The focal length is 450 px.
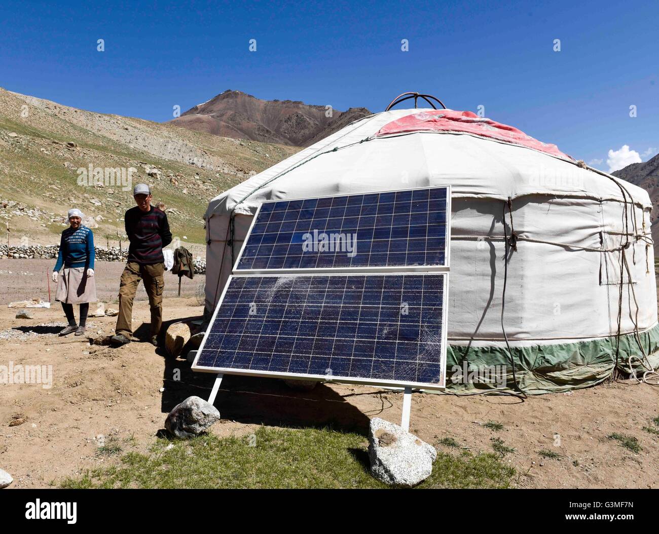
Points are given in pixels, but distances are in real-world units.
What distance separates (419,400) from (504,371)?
1.10 meters

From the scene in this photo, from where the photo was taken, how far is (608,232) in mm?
6016

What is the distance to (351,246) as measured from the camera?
4.92 meters

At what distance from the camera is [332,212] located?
17.6 ft

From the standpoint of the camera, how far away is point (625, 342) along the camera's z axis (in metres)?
6.13

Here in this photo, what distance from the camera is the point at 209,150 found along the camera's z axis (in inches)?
2395

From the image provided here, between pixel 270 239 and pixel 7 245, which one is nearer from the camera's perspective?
pixel 270 239

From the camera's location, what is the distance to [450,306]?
5336 millimetres

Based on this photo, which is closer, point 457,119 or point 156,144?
point 457,119

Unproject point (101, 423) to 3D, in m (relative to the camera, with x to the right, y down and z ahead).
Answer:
(-2.10, 1.44, 4.14)

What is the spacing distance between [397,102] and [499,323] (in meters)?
5.83

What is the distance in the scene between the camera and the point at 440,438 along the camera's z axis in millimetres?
4133

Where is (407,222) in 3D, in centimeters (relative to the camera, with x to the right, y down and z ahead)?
(86, -48, 491)

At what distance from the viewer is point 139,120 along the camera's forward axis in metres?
62.5

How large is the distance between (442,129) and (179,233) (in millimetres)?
28972

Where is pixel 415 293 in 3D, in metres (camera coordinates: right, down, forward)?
(0.80, 0.24, 4.18)

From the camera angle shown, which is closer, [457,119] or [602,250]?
[602,250]

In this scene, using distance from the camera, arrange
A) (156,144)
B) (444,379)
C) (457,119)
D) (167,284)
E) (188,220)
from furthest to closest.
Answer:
(156,144), (188,220), (167,284), (457,119), (444,379)

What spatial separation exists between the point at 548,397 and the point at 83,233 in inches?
262

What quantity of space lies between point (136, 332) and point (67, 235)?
1746 mm

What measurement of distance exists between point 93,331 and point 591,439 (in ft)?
22.3

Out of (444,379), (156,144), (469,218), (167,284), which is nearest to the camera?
(444,379)

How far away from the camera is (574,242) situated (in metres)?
5.66
